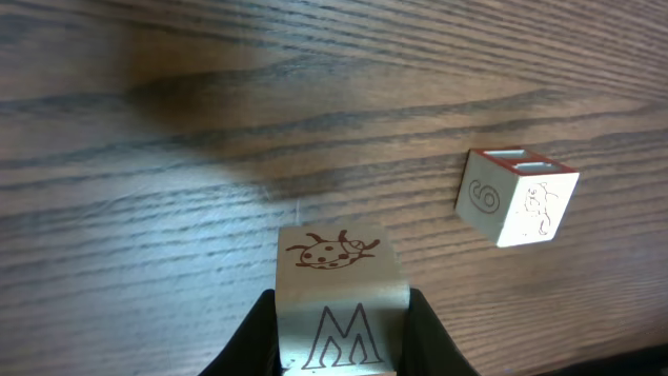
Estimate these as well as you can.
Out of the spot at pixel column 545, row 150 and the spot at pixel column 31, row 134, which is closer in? The spot at pixel column 31, row 134
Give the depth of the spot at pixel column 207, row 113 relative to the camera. 108 mm
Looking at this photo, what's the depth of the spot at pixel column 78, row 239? 113 mm
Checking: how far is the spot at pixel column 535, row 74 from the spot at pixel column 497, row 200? 56 mm
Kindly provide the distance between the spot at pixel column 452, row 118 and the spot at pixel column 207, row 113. 92 mm
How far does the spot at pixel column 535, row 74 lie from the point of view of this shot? 140 mm
